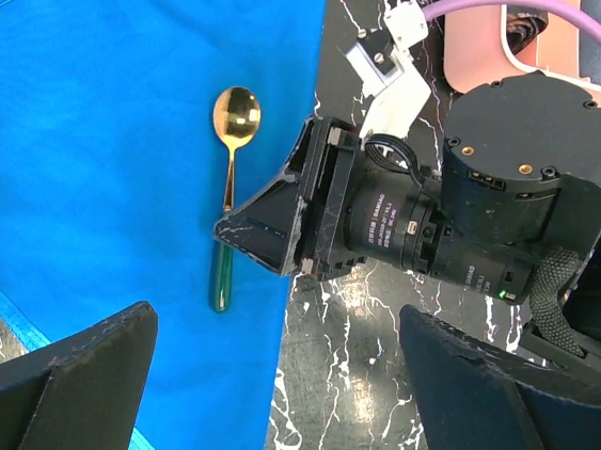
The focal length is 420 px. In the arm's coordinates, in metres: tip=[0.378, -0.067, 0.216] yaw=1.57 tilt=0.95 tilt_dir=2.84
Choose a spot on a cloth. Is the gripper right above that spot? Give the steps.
Cloth: at (85, 158)
Going straight down, the gripper lands at: (187, 287)
Error right in the picture ≈ -0.077 m
Error up in the picture ≈ 0.097 m
Picture right, in the arm's axes = (cos(yaw), sin(yaw)) = (cos(1.57), sin(1.57)) = (0.001, 1.000)
Picture up, in the arm's axes = (-sin(yaw), cos(yaw)) = (-1.000, 0.001)
Move = error right × picture right + error up × picture up = -0.077 × (0.001, 1.000) + 0.097 × (-1.000, 0.001) = (-0.097, -0.077) m
New position = tip + move = (0.378, -0.067) + (-0.097, -0.077) = (0.281, -0.144) m
Distance to move = √((-0.097)² + (-0.077)²) = 0.124 m
Lined up (within 0.02 m)? 0.124 ≥ 0.02, so no
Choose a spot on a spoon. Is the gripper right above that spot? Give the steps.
Spoon: at (237, 108)
Going straight down, the gripper lands at: (187, 287)
Error right in the picture ≈ 0.033 m
Error up in the picture ≈ 0.144 m
Picture right, in the arm's axes = (cos(yaw), sin(yaw)) = (cos(1.57), sin(1.57)) = (0.001, 1.000)
Picture up, in the arm's axes = (-sin(yaw), cos(yaw)) = (-1.000, 0.001)
Move = error right × picture right + error up × picture up = 0.033 × (0.001, 1.000) + 0.144 × (-1.000, 0.001) = (-0.144, 0.033) m
New position = tip + move = (0.378, -0.067) + (-0.144, 0.033) = (0.234, -0.034) m
Distance to move = √((-0.144)² + 0.033²) = 0.148 m
Lined up (within 0.02 m)? 0.148 ≥ 0.02, so no
